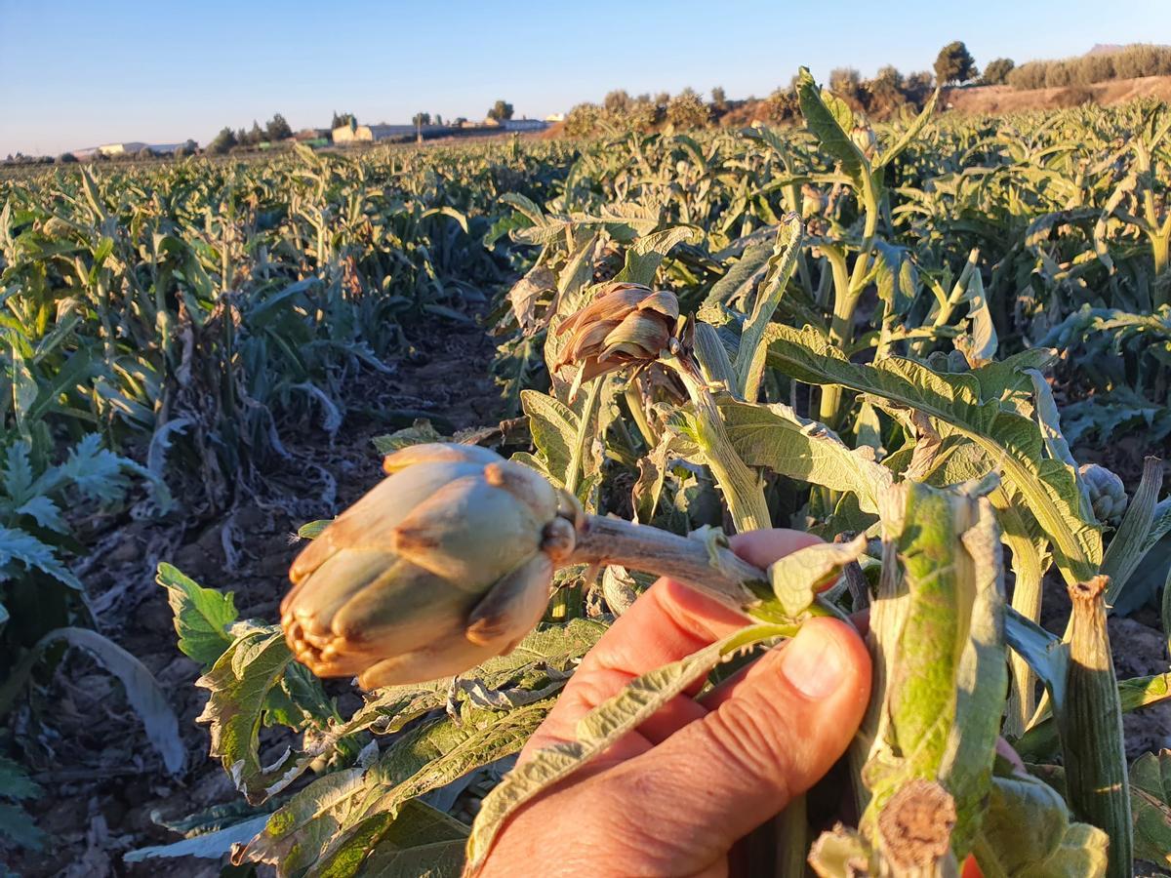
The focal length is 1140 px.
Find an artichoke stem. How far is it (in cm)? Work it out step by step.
Position in the image: (669, 560)
Endpoints: (579, 532), (766, 587)
Size in the image = sqrt((766 - 579)^2 + (587 - 532)^2) = 195 px
Real size ≈ 5.8 cm
Depth = focal length * real size / size in the image = 1140 * 5.8 / 195 = 33.9 cm
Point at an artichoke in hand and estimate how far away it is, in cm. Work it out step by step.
Position in the image: (428, 568)
Endpoints: (293, 650), (557, 491)
Size in the image = sqrt((557 - 293)^2 + (650 - 491)^2) = 308 px
Real size ≈ 8.6 cm
Depth = focal length * real size / size in the image = 1140 * 8.6 / 308 = 31.8 cm
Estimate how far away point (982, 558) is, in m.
0.319
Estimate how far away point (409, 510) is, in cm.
31.7
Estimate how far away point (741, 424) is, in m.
0.479
